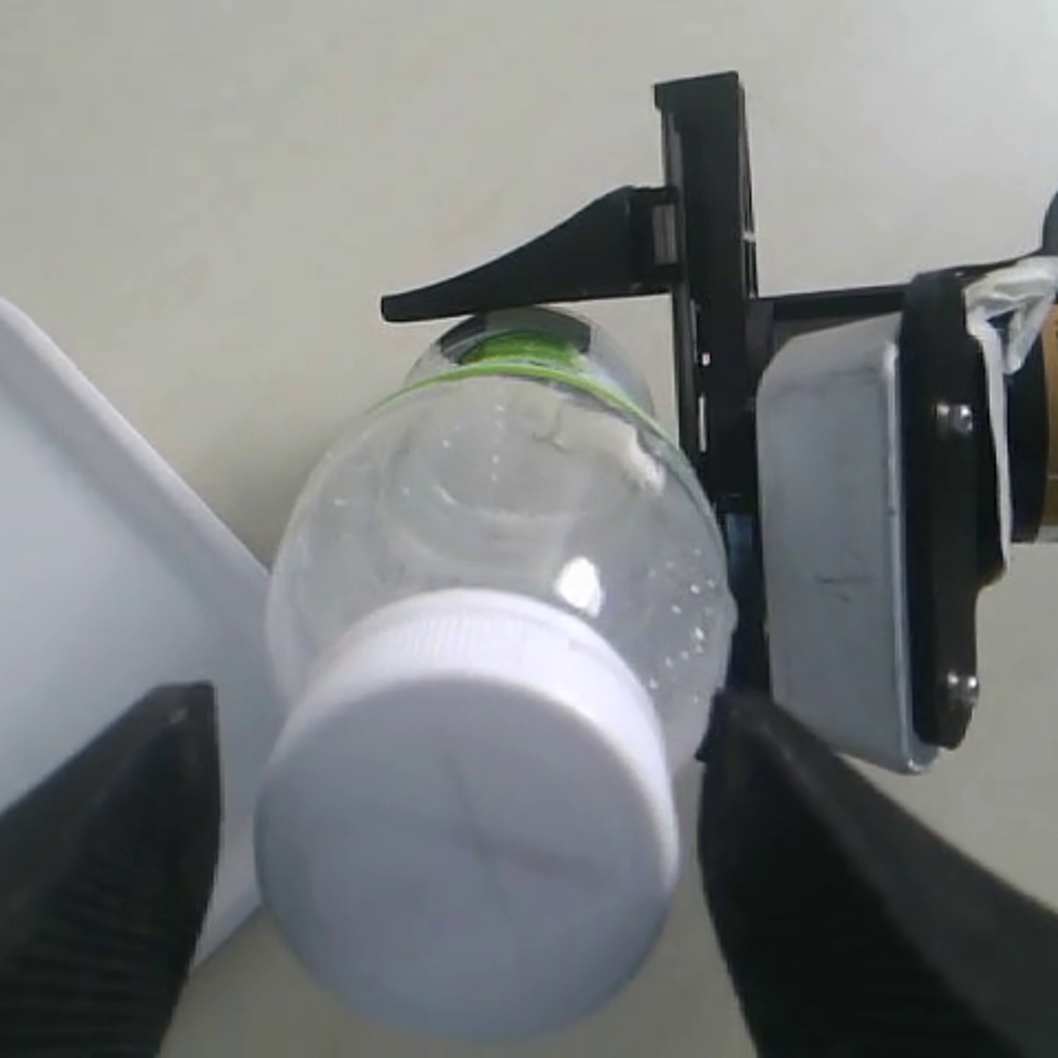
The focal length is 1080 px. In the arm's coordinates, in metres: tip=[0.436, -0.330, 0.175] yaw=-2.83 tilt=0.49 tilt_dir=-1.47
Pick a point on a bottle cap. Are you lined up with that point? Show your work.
Bottle cap: at (466, 854)
Where the gripper would land: (476, 769)
Gap right in the image ≈ -0.004 m
Gap up in the image ≈ -0.003 m
Image right, in the arm's axes = (cos(yaw), sin(yaw)) = (cos(-2.83), sin(-2.83)) = (-0.952, -0.307)
Image up, in the arm's axes = (-sin(yaw), cos(yaw)) = (0.307, -0.952)
Move = gap right × image right + gap up × image up = -0.004 × (-0.952, -0.307) + (-0.003) × (0.307, -0.952) = (0.003, 0.004) m
Goal = tip + move = (0.436, -0.330) + (0.003, 0.004) = (0.439, -0.326) m
Length of the move = √(0.003² + 0.004²) = 0.005 m
Lined up (within 0.02 m)? 0.005 < 0.02, so yes
